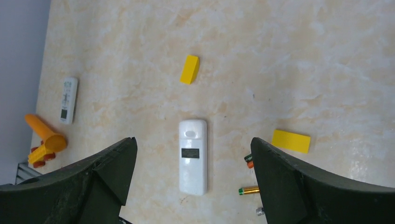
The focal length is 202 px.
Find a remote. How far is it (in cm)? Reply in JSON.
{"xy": [193, 157], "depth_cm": 35.8}
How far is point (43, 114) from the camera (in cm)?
65.0
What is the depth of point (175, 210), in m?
0.390
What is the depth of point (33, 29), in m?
0.692
